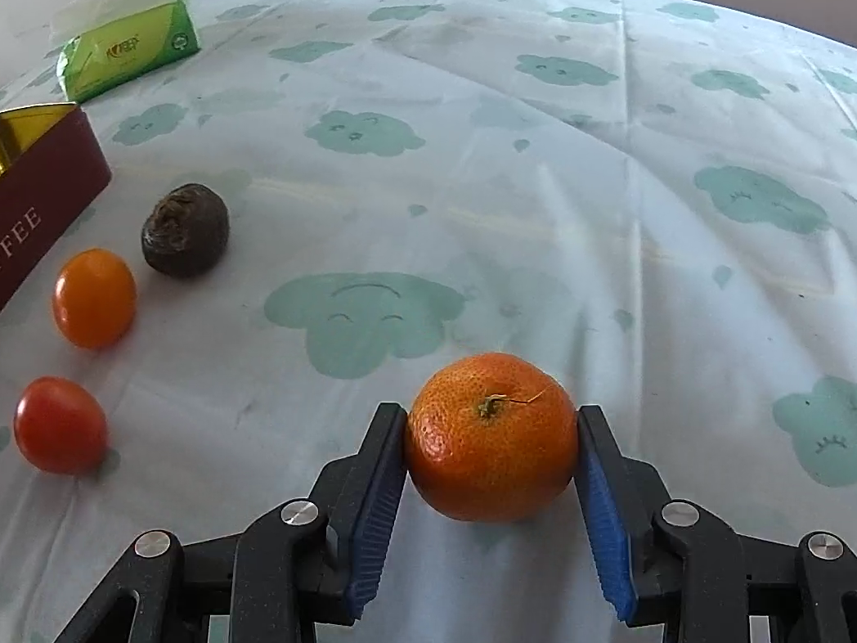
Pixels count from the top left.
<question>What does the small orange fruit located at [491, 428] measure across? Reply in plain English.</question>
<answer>The small orange fruit located at [491, 428] measures 0.037 m across.</answer>
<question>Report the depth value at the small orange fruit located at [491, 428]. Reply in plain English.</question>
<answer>From the look of it, the small orange fruit located at [491, 428] is 0.099 m from the camera.</answer>
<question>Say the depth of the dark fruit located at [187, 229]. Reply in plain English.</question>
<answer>From the look of it, the dark fruit located at [187, 229] is 0.168 m from the camera.</answer>
